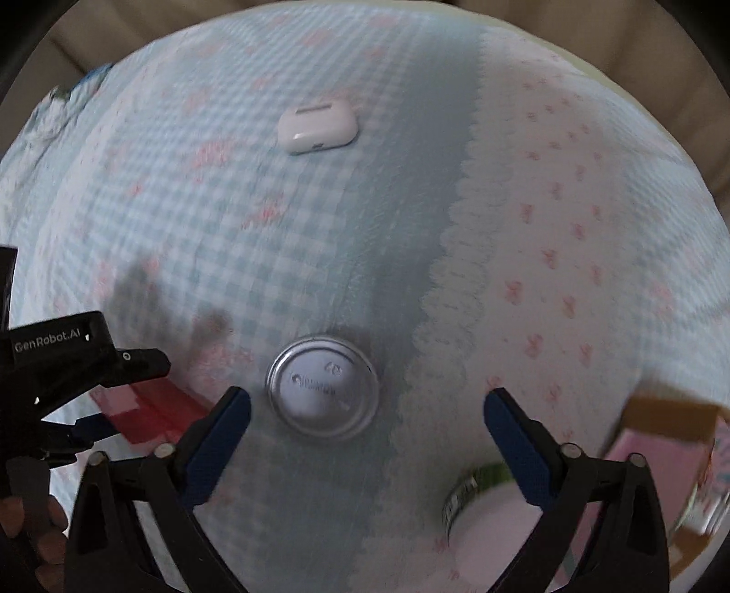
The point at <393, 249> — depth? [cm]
16.0 cm from the camera.
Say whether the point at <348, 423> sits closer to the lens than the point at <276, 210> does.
Yes.
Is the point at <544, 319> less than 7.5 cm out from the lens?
No.
